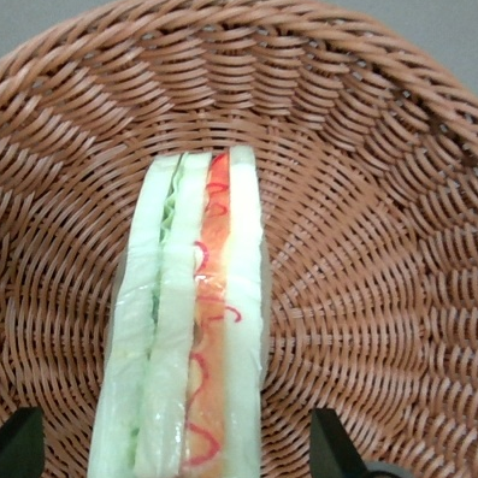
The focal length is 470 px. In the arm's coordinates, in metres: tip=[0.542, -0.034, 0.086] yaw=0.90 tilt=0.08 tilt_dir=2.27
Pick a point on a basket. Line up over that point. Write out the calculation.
Basket: pixel (405, 213)
Where the gripper would land: (180, 417)
Error right in the picture ≈ 0.106 m
Error up in the picture ≈ 0.072 m
Picture right, in the arm's axes = (cos(yaw), sin(yaw)) = (cos(0.90), sin(0.90)) = (0.622, 0.783)
Picture up, in the arm's axes = (-sin(yaw), cos(yaw)) = (-0.783, 0.622)
Move = error right · picture right + error up · picture up = 0.106 · (0.622, 0.783) + 0.072 · (-0.783, 0.622) = (0.010, 0.128) m
Goal = tip + move = (0.542, -0.034) + (0.010, 0.128) = (0.552, 0.094) m
Distance to move = √(0.010² + 0.128²) = 0.128 m
Lined up before the move (within 0.02 m)? 0.128 ≥ 0.02, so no
